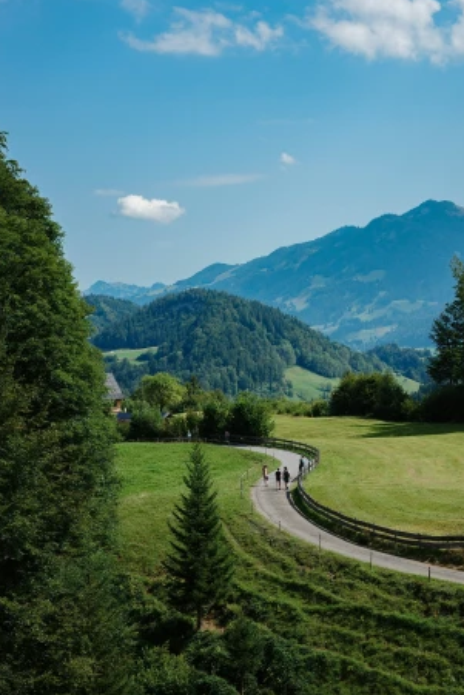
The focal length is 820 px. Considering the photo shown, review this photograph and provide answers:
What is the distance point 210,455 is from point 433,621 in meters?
46.6

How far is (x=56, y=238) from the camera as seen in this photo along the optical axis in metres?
44.2

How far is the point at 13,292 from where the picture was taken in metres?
36.1

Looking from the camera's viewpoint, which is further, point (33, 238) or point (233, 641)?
point (33, 238)

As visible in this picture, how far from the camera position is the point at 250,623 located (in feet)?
103

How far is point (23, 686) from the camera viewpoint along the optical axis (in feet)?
76.7

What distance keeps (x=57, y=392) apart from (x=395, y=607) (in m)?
17.3

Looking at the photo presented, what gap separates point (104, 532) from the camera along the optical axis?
4029 cm

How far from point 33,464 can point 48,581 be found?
11.5ft

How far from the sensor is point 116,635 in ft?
89.8

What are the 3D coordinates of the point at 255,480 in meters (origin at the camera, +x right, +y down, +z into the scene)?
(1.84, 10.30, 63.80)

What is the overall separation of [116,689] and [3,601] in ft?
16.1

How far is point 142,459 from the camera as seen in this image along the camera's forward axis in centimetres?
7494

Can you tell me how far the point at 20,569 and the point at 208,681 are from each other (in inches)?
338

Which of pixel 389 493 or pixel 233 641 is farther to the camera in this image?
pixel 389 493

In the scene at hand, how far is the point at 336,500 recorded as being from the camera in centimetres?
5009

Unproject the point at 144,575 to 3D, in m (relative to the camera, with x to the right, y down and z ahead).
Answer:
(-4.61, 12.12, 44.18)

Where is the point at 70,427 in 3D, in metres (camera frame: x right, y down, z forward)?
(-7.15, 3.57, 37.24)

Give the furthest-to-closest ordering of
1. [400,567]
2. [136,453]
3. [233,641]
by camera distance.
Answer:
[136,453] → [400,567] → [233,641]

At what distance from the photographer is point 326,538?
145 feet

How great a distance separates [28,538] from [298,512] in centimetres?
2898

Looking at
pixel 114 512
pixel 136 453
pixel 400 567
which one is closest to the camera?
pixel 400 567

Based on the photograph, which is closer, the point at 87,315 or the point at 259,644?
the point at 259,644
